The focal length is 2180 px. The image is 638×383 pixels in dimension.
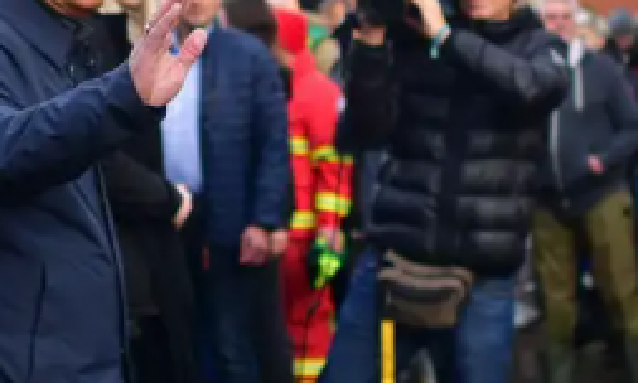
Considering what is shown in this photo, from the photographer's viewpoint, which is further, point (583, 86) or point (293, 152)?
point (583, 86)

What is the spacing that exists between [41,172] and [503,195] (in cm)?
260

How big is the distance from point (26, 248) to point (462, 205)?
2.37 meters

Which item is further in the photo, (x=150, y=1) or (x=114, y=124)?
(x=150, y=1)

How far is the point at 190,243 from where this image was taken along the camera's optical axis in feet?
27.5

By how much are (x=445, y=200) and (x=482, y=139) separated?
0.20 m

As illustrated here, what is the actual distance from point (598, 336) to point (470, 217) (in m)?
7.00

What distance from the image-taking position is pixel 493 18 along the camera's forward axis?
6.31 meters

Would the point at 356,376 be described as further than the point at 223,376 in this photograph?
No

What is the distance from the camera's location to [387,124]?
6.24 meters

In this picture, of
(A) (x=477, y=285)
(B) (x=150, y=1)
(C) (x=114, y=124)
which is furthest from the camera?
(B) (x=150, y=1)

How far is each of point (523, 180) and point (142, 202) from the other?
148 centimetres

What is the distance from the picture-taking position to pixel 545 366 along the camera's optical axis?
11.8 metres

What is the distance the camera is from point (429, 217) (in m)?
6.16

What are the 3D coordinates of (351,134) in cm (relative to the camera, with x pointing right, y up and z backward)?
(9, 16, -631)

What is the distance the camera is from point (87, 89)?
3779 mm

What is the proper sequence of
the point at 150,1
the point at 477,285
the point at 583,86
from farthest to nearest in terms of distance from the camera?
1. the point at 583,86
2. the point at 150,1
3. the point at 477,285

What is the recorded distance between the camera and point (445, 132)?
622 cm

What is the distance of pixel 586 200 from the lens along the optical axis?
10.6 metres

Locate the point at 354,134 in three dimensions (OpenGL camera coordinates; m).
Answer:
(0.10, 0.16, -6.29)

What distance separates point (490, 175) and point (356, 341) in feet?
1.98

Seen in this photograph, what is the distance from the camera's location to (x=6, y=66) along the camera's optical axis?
416 cm

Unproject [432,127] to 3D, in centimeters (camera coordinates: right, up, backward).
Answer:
(32, 18, -623)
